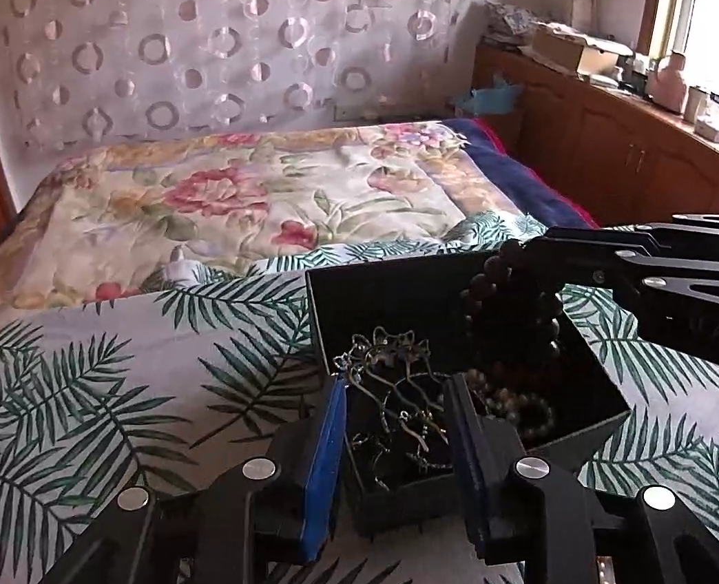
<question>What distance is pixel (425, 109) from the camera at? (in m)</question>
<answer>Its depth is about 2.030m.</answer>
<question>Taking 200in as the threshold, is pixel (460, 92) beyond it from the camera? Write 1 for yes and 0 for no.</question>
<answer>0</answer>
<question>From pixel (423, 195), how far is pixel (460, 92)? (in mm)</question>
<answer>1345mm</answer>
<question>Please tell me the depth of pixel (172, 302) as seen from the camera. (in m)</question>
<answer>0.282m from the camera.</answer>
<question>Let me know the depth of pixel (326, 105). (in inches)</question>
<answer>Around 75.8in.</answer>
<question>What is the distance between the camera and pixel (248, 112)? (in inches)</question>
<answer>Roughly 72.3in from the viewpoint.</answer>
